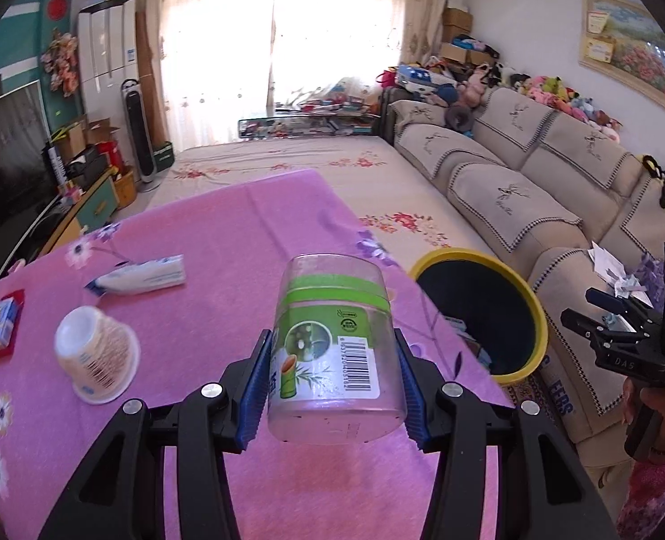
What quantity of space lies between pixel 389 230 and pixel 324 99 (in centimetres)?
181.4

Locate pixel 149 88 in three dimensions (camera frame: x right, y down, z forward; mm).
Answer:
(-1587, -1597, 1620)

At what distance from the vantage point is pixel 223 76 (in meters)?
1.929

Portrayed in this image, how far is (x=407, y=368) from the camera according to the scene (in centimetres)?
9.0

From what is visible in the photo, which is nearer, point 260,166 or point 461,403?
point 461,403

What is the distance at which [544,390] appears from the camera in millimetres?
842

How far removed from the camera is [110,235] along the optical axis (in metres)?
0.282

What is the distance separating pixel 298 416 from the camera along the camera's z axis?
76 mm

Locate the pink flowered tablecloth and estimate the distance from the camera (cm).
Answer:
(223, 244), 30.5 cm

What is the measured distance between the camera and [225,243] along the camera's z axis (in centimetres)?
30.8

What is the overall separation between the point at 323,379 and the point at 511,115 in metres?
2.185

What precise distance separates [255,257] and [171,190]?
1.536 m

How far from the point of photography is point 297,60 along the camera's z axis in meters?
2.026

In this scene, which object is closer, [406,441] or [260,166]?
[406,441]

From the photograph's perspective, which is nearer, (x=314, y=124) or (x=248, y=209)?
(x=248, y=209)

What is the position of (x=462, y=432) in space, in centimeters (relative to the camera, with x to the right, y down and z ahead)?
(3.4, 4.2, 5.7)

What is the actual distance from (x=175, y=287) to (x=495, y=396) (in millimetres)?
330

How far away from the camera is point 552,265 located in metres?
0.806
